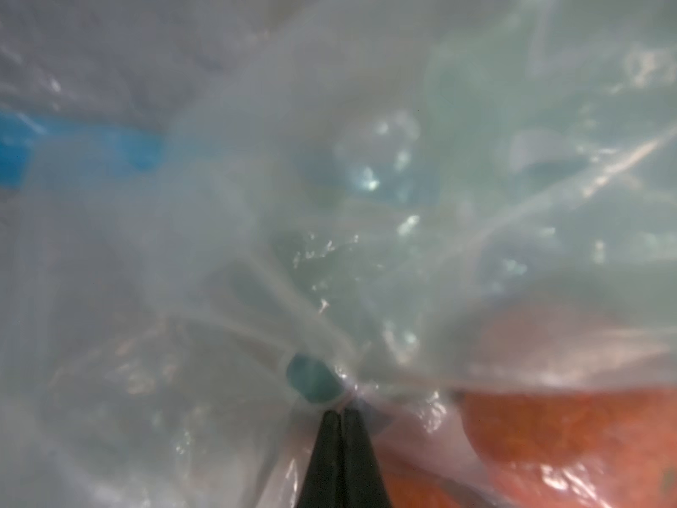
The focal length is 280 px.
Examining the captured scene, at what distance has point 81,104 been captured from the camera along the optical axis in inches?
2.58

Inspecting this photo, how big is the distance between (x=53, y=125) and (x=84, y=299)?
0.040 m

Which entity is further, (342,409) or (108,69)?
(342,409)

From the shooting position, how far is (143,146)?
70 mm

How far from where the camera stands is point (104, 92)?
0.213ft

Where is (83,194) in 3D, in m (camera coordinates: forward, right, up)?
(0.072, -0.064, 0.014)

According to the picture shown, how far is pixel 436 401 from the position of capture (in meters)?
0.087

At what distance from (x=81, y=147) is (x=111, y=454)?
0.079 metres

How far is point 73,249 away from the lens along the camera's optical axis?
0.242ft

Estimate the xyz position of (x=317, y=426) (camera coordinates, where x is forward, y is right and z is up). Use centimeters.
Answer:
(8.8, -0.6, -5.1)

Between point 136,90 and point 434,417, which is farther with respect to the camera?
point 434,417

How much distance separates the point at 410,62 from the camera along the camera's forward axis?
6.1cm

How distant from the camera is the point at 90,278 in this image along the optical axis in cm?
7.5

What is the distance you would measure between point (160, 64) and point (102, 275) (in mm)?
51

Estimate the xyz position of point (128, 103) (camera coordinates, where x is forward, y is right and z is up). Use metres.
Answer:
(0.067, -0.049, 0.033)

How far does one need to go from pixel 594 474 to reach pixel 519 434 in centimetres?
2.1

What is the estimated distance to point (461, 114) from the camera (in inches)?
2.46

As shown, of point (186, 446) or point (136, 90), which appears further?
point (186, 446)

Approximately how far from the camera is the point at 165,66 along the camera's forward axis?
64mm

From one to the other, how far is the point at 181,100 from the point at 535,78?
0.262ft

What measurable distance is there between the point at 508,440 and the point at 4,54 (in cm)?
15.0
